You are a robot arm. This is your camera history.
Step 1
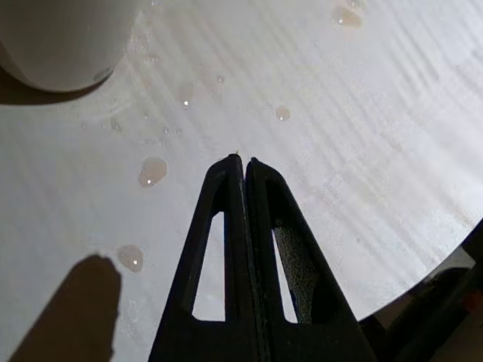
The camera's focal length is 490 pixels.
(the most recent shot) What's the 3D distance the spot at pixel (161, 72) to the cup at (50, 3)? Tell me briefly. Estimated: 4.1in.
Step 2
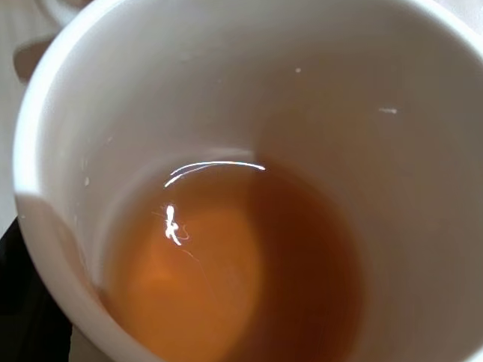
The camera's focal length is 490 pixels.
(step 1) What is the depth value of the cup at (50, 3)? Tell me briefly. Looks like 7.4in.
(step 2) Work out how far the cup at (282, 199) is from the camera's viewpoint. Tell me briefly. 6.1in, roughly.
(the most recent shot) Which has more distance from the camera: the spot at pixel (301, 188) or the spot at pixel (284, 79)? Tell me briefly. The spot at pixel (301, 188) is the more distant one.
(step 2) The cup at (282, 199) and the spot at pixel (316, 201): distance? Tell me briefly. Roughly 0.4in.
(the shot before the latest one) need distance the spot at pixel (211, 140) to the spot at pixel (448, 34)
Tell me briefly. Best guess: 7.8in.
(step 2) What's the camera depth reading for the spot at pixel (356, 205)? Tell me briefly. Approximately 5.6in.
